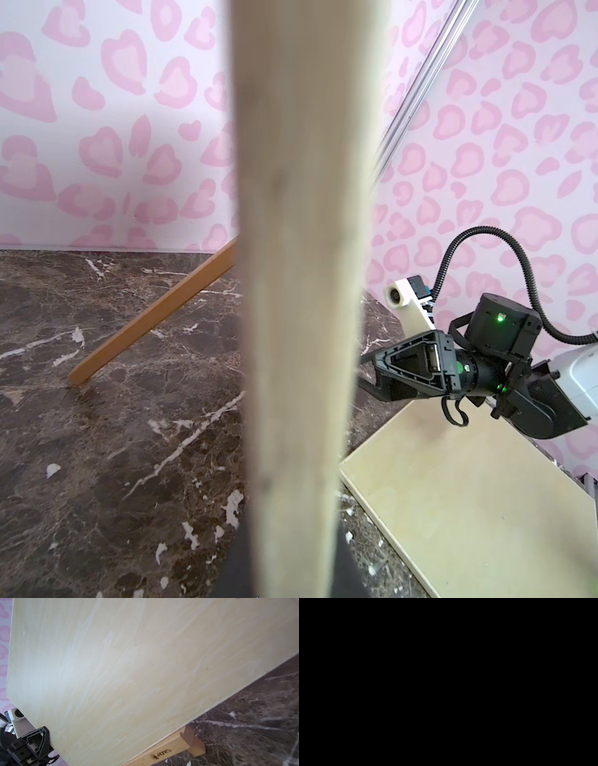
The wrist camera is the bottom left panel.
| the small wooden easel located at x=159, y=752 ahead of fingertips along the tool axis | 0.05 m. |
